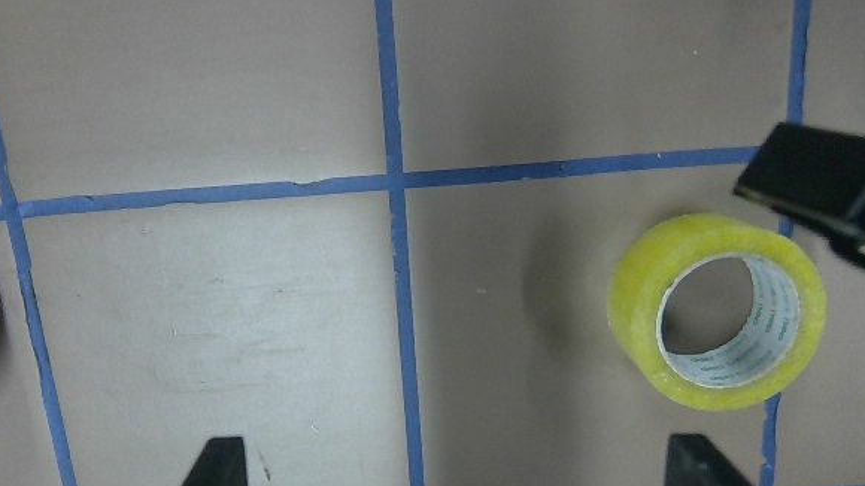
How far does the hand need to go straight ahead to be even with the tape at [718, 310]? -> Roughly 11.6 in
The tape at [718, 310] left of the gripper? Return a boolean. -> False
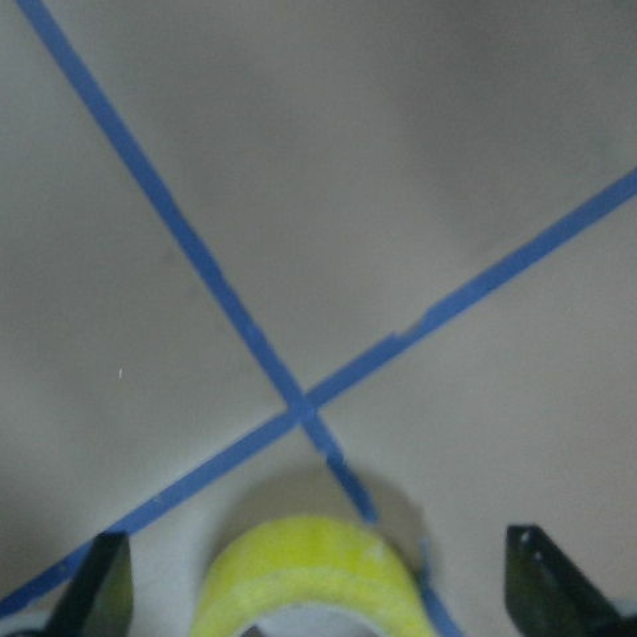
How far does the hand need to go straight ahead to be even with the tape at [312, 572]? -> Roughly 3.3 in
